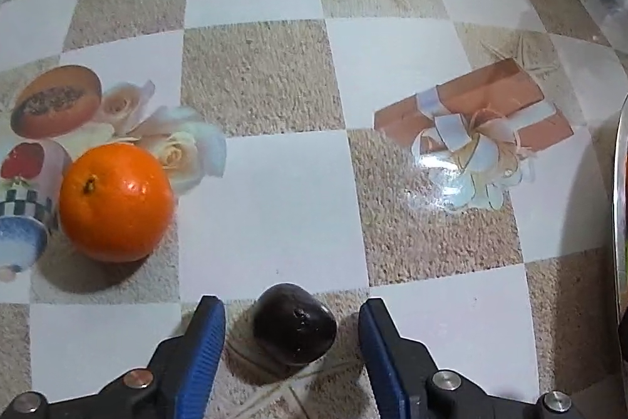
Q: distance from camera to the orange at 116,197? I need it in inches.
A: About 4.2 in.
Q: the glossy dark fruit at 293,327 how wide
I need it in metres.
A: About 0.026 m.
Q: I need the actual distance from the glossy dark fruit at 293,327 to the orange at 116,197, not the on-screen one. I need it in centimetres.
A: About 6.4 cm.
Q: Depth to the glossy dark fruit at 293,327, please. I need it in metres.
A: About 0.106 m.
